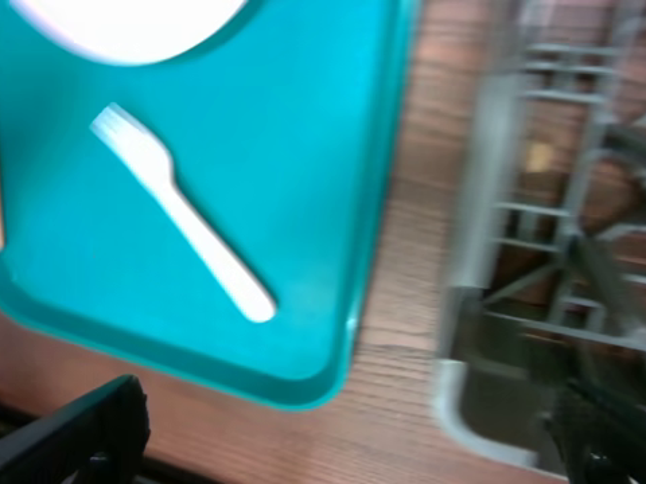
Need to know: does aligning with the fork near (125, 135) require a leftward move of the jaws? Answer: yes
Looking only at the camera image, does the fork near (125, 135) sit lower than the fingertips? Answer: No.
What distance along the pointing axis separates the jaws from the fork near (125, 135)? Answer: 0.193 metres from the fingertips.
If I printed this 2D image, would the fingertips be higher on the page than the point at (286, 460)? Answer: Yes.
